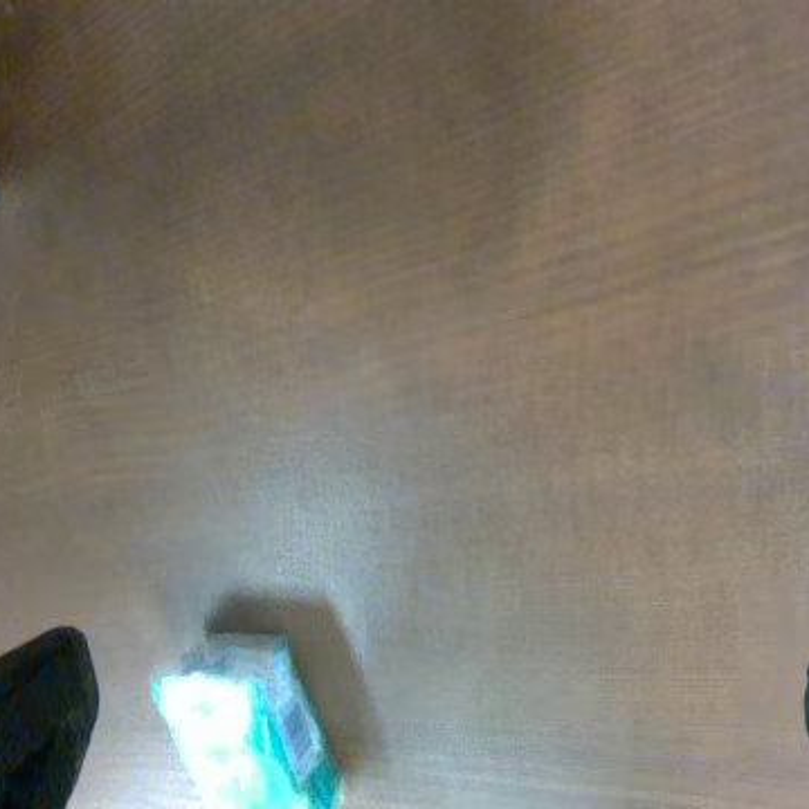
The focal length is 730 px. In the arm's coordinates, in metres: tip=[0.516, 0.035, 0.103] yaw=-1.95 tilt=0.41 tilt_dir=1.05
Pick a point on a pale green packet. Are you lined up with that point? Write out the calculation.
Pale green packet: at (232, 700)
Where the gripper would land: (618, 396)
Gap right in the picture: about -0.124 m
Gap up in the picture: about -0.130 m
Picture right, in the arm's axes = (cos(yaw), sin(yaw)) = (cos(-1.95), sin(-1.95)) = (-0.370, -0.929)
Picture up, in the arm's axes = (-sin(yaw), cos(yaw)) = (0.929, -0.370)
Move = gap right * picture right + gap up * picture up = -0.124 * (-0.370, -0.929) + (-0.130) * (0.929, -0.370) = (-0.075, 0.163) m
Target = tip + move = (0.516, 0.035) + (-0.075, 0.163) = (0.441, 0.198) m
Length of the move = sqrt((-0.075)^2 + 0.163^2) = 0.179 m
Lined up (within 0.02 m)? 0.179 >= 0.02, so no
